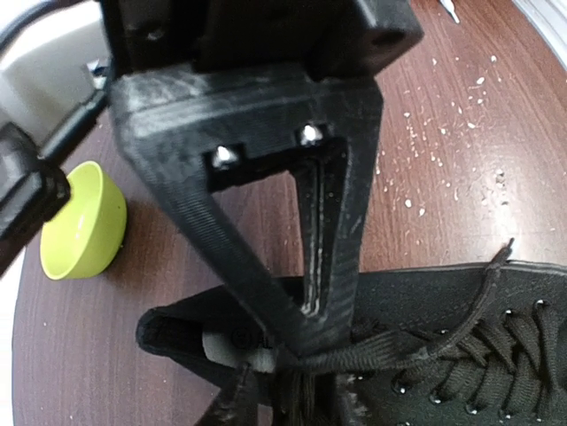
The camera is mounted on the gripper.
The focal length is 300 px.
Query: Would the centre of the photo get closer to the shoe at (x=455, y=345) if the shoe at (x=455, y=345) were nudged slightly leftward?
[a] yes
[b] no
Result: [a]
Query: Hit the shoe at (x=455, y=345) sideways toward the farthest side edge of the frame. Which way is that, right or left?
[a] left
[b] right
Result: [a]
